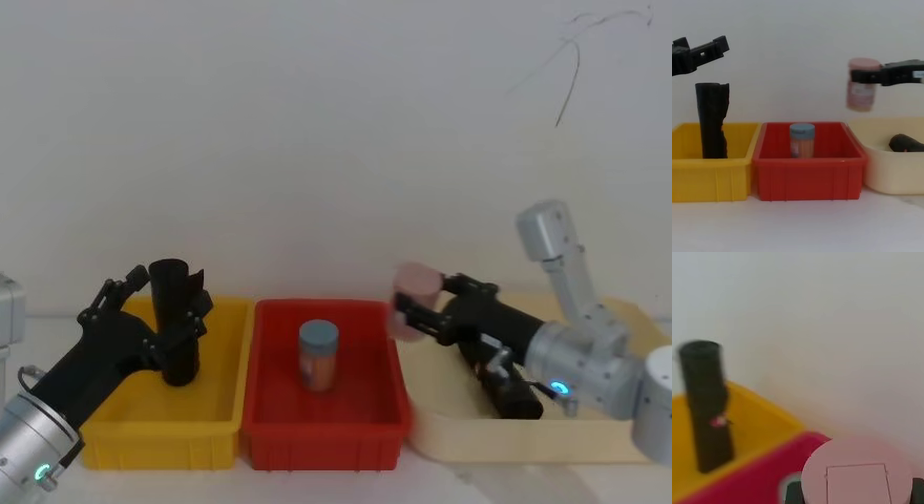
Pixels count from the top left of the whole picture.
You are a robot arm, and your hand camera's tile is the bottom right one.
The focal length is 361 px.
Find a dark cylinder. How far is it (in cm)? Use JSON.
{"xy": [706, 404], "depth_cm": 39.2}
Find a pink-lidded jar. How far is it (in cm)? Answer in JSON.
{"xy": [853, 495], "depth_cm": 15.3}
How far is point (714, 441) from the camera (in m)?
0.424
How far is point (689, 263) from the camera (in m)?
0.577
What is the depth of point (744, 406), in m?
0.494
